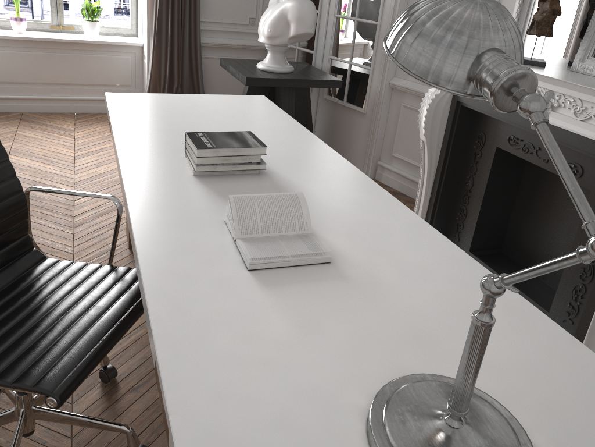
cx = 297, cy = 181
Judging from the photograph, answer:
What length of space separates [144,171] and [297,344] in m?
1.00

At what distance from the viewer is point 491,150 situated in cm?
284

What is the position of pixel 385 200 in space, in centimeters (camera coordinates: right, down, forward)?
(31, 7, 178)

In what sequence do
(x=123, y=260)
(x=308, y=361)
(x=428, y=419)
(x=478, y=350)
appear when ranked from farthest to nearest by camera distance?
(x=123, y=260)
(x=308, y=361)
(x=428, y=419)
(x=478, y=350)

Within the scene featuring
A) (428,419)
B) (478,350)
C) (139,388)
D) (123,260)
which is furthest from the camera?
(123,260)

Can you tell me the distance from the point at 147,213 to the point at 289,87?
2357 mm

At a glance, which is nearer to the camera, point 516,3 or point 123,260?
point 123,260

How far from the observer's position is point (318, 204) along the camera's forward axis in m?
1.69

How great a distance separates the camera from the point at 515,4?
302 centimetres

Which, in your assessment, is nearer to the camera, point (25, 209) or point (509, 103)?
point (509, 103)

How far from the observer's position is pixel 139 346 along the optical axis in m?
2.06

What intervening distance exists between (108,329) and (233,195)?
473 millimetres

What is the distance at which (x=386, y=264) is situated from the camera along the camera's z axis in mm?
1376

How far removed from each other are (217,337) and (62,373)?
0.40 m

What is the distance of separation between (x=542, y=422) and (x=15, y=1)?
16.6 ft

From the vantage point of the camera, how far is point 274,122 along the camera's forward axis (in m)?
2.56

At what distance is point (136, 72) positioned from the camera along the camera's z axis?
16.4 ft

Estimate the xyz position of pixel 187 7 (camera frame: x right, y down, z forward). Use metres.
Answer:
(-0.96, -1.53, 4.51)

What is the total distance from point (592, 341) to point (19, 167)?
140 inches

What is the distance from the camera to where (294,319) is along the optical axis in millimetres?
1115

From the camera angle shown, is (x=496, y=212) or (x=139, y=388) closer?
(x=139, y=388)

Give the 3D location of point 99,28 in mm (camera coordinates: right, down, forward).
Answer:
(-1856, -1428, 4804)

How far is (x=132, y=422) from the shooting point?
1723 mm
